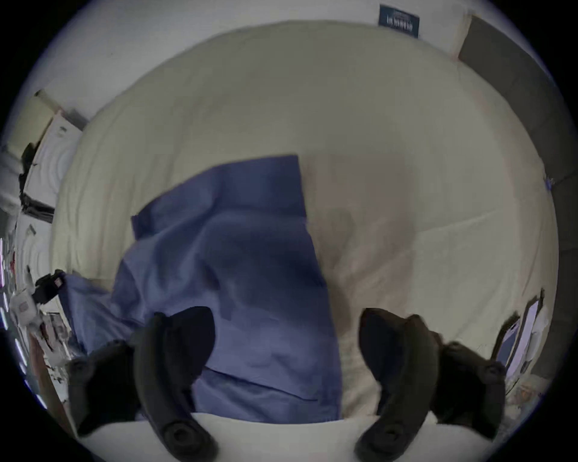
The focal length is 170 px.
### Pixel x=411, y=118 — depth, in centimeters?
Roughly 12.3 centimeters from the viewpoint.

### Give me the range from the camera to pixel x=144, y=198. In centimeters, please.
14.6 centimeters, roughly.

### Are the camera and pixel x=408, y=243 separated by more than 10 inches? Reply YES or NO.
NO.

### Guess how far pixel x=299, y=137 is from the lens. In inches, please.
Its depth is about 5.2 inches.

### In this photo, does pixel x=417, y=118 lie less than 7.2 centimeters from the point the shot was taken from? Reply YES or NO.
NO.

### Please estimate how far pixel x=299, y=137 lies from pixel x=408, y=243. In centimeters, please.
I get 12.4 centimeters.

